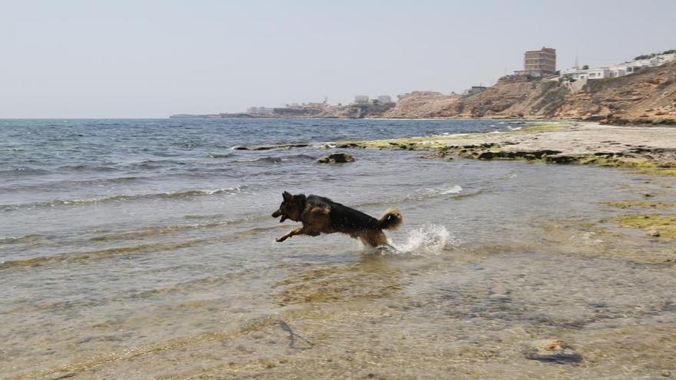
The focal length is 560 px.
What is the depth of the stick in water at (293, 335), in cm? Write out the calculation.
Endpoints: (278, 321), (312, 347)
Actual span ≈ 42.0 cm
Span in pixels = √((312 - 278)² + (347 - 321)²) = 43 px
Distance from the camera = focal length · actual span / span in pixels = 560 · 42.0 / 43 = 547.0 cm
